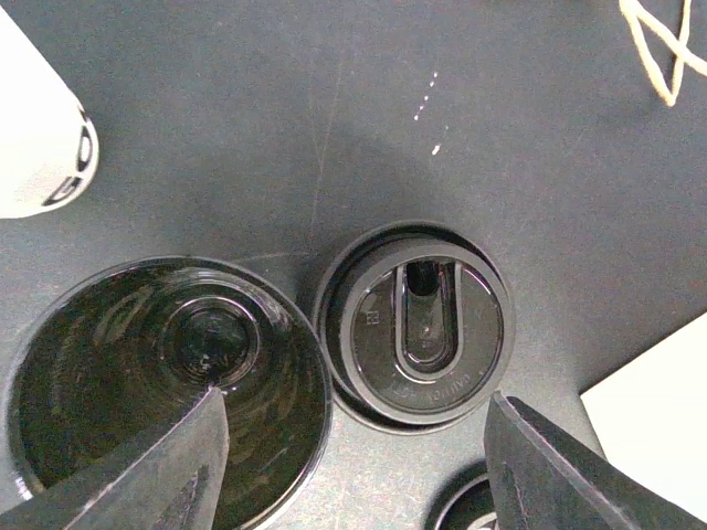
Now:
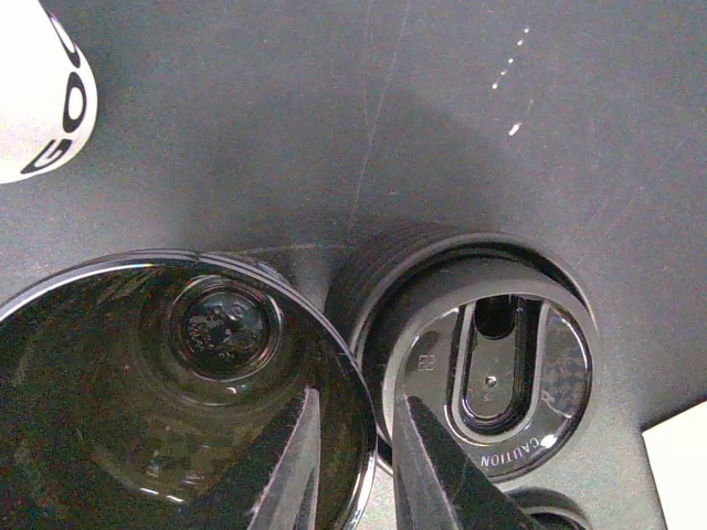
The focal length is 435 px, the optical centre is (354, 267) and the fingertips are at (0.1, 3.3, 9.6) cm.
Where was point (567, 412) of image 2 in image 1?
[488, 351]
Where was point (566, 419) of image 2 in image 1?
[489, 357]
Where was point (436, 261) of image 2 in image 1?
[375, 244]
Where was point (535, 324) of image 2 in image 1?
[453, 282]
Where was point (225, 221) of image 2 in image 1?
[207, 239]
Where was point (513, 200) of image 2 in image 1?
[442, 206]
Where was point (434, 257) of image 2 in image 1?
[373, 241]
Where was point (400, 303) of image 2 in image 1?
[348, 277]
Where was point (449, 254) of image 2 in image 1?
[385, 239]
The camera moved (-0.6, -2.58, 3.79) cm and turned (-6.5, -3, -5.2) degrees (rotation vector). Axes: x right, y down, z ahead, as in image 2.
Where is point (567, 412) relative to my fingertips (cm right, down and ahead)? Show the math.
Same point in image 1: (488, 351)
Lens distortion: small
With the camera's turn undone = (488, 351) rotated by (6.5, 3, 5.2) degrees = (505, 315)
Parallax in y = 315 − 412 = -97 px
Pixels from centre = 315 − 267 = 48 px
Depth = (focal length × move down − pixels from centre × move ahead) ÷ parallax = (435 × (-2.58) − 48 × 3.79) ÷ (-97) = (-1122.3 − 181.92) ÷ (-97) = -1304.22 ÷ (-97) = 13.4 cm
Right of the camera = (x − centre x) × depth ÷ focal length = (567 − 354) × 13.4 ÷ 435 = 6.6 cm
Down from the camera = (y − centre y) × depth ÷ focal length = (412 − 267) × 13.4 ÷ 435 = 4.5 cm
From the fingertips = (right, down, depth) − fingertips = (6.6, 4.5, 13.4) − (0.1, 3.3, 9.6) = (6.5, 1.2, 3.8) cm
Between the fingers? no
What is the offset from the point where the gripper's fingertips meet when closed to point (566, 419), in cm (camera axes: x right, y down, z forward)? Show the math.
Same point in image 1: (489, 357)
Lens distortion: small
With the camera's turn undone = (489, 357) rotated by (6.5, 3, 5.2) degrees = (505, 320)
Parallax in y = 320 − 419 = -99 px
Pixels from centre = 320 − 267 = 53 px
Depth = (focal length × move down − pixels from centre × move ahead) ÷ parallax = (435 × (-2.58) − 53 × 3.79) ÷ (-99) = (-1122.3 − 200.87) ÷ (-99) = -1323.17 ÷ (-99) = 13.4 cm
Right of the camera = (x − centre x) × depth ÷ focal length = (566 − 354) × 13.4 ÷ 435 = 6.5 cm
Down from the camera = (y − centre y) × depth ÷ focal length = (419 − 267) × 13.4 ÷ 435 = 4.7 cm
From the fingertips = (right, down, depth) − fingertips = (6.5, 4.7, 13.4) − (0.1, 3.3, 9.6) = (6.4, 1.4, 3.8) cm
Between the fingers? no
